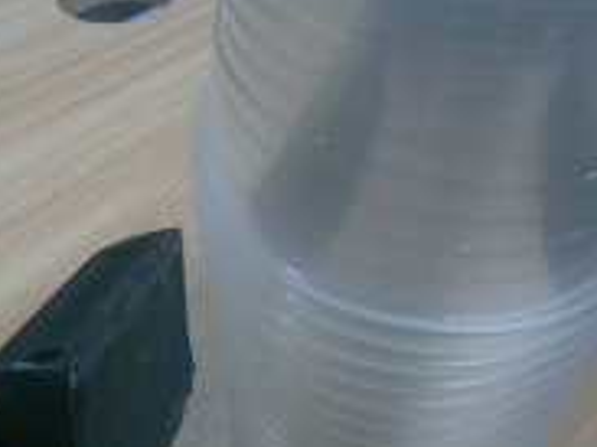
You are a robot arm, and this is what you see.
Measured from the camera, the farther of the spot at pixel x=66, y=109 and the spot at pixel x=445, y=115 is the spot at pixel x=66, y=109.
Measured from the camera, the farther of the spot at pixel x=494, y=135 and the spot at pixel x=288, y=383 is the spot at pixel x=288, y=383.
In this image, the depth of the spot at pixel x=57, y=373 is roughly 68mm.
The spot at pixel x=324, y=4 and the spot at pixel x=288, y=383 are 53mm apart.
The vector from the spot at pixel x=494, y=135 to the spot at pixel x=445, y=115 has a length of 5mm.
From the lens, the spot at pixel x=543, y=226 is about 76mm away.
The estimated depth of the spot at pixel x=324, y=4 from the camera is 65mm.
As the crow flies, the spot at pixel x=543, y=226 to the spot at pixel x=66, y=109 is 227mm.
